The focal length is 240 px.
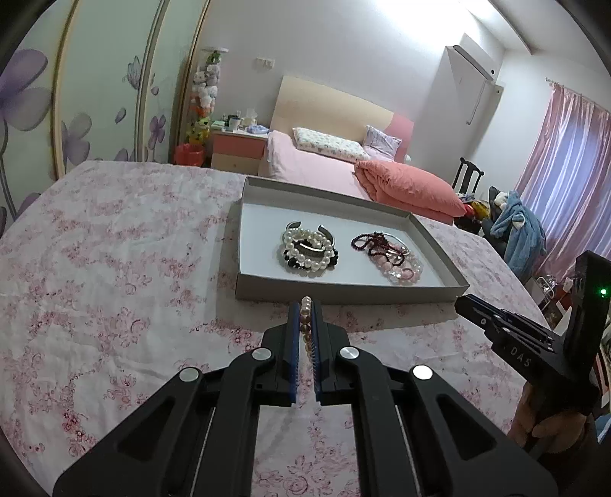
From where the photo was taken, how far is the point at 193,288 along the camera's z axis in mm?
201

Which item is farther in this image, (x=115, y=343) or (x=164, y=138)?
(x=164, y=138)

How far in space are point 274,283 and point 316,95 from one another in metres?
2.169

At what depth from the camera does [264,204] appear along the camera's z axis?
35.1cm

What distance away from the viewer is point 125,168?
33.2 centimetres

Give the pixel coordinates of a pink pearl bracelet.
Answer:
(306, 317)

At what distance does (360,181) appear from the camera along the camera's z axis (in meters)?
1.548

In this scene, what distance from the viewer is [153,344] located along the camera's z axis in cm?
14.5

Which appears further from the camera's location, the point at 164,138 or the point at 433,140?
the point at 433,140

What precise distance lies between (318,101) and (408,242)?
1985mm

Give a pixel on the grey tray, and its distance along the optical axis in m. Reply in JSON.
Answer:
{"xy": [344, 296], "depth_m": 0.231}

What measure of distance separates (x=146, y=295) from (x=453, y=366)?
33.0cm

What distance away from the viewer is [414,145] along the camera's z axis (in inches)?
92.05

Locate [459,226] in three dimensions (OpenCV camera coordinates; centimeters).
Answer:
(165.1, -24.0, 212.6)

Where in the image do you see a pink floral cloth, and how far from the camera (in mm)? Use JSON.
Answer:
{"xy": [115, 268], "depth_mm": 181}

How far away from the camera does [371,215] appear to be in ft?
1.371

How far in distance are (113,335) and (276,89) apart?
2247 millimetres

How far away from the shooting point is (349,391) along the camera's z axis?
0.066 meters

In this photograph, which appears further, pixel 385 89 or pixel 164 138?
pixel 385 89

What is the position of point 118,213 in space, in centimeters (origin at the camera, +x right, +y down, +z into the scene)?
(-24.9, -4.7, 23.9)
